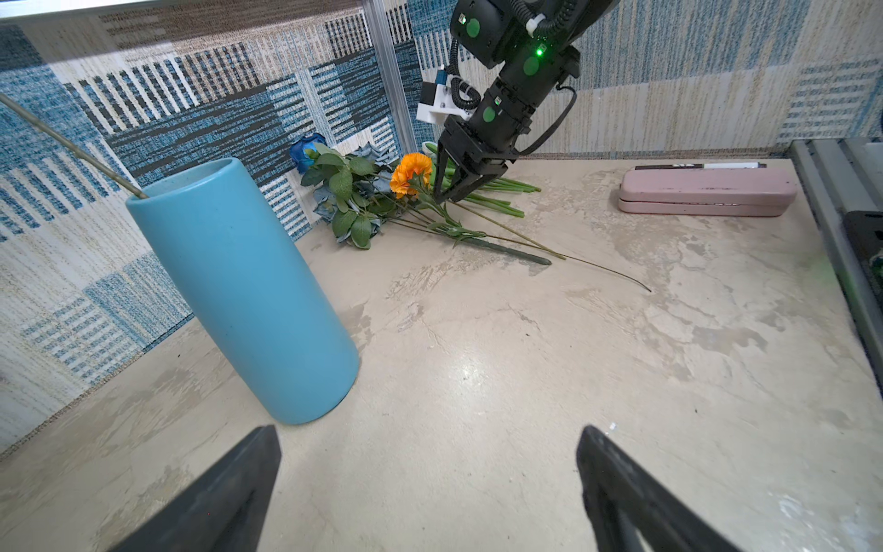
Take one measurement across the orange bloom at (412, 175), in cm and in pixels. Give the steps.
Actual size: about 7.4 cm
Edges: (398, 198), (425, 156)
Size in the image = sqrt((425 - 398)^2 + (198 - 156)^2) = 50 px
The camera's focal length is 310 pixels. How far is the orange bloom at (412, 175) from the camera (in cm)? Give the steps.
Depth = focal length * actual size / size in the image = 310 * 7.4 / 50 = 45.9 cm
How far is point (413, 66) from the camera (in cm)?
74.0
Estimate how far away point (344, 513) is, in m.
0.23
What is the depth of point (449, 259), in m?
0.45
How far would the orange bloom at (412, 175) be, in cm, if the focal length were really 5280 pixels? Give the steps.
Depth = focal length * actual size / size in the image = 5280 * 7.4 / 50 = 781.4 cm
